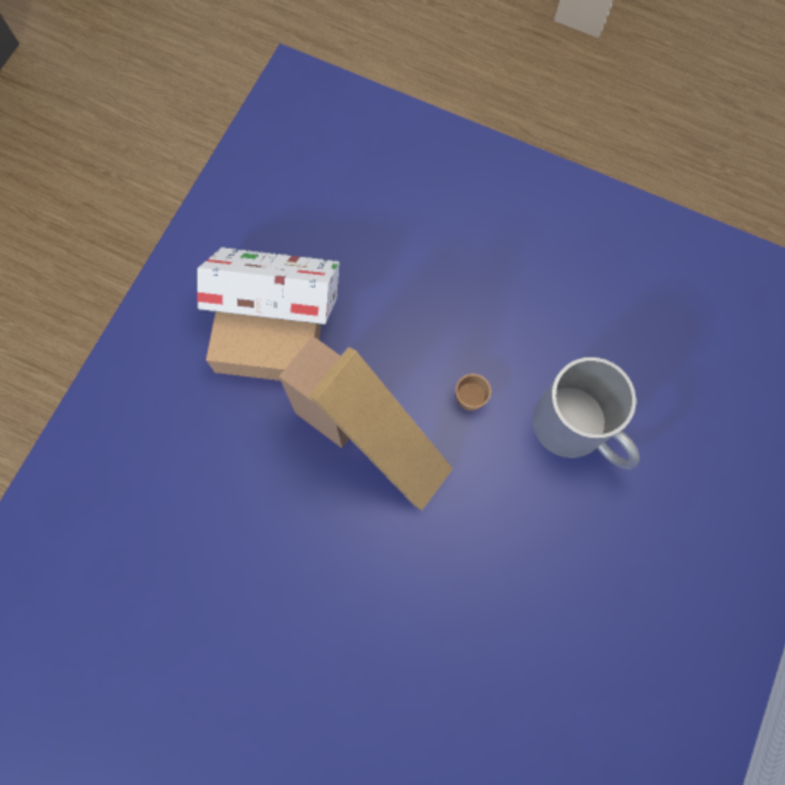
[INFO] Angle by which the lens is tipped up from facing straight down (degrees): 16
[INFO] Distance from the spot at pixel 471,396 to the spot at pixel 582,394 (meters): 0.119
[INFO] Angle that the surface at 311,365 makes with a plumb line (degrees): 90
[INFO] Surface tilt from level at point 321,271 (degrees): 49
